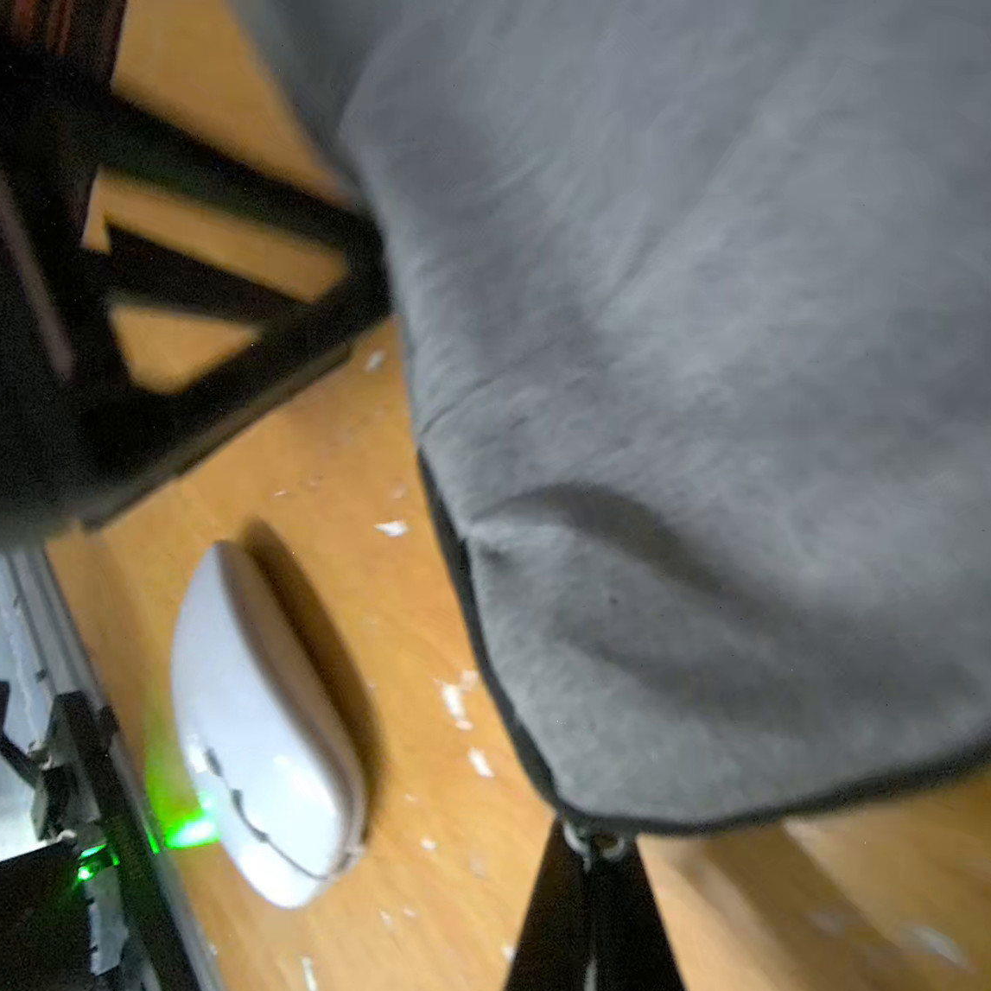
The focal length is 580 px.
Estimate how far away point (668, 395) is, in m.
0.082
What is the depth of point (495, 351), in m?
0.101
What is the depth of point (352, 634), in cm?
16.8
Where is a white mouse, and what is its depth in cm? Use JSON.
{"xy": [271, 761], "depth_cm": 15.4}
